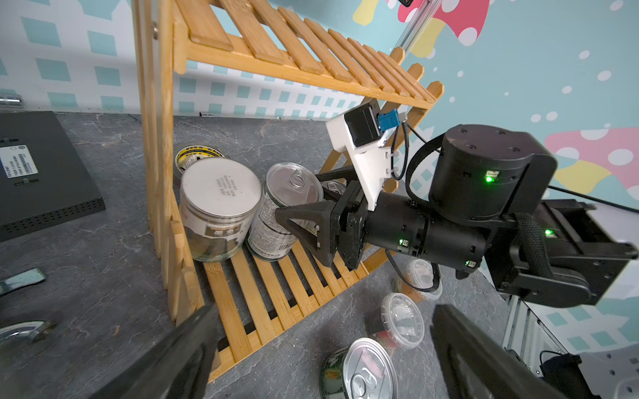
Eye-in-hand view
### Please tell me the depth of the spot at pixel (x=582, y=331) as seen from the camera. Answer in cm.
The spot at pixel (x=582, y=331) sits about 55.2cm away.

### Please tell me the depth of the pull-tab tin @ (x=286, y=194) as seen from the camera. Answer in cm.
The pull-tab tin @ (x=286, y=194) sits about 26.7cm away.

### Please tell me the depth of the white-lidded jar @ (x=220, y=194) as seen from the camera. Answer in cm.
The white-lidded jar @ (x=220, y=194) sits about 24.2cm away.

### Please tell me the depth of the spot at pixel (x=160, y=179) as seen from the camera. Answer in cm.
The spot at pixel (x=160, y=179) sits about 14.9cm away.

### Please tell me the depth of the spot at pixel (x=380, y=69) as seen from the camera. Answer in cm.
The spot at pixel (x=380, y=69) sits about 24.0cm away.

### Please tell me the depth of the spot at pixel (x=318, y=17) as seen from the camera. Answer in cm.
The spot at pixel (x=318, y=17) sits about 51.6cm away.

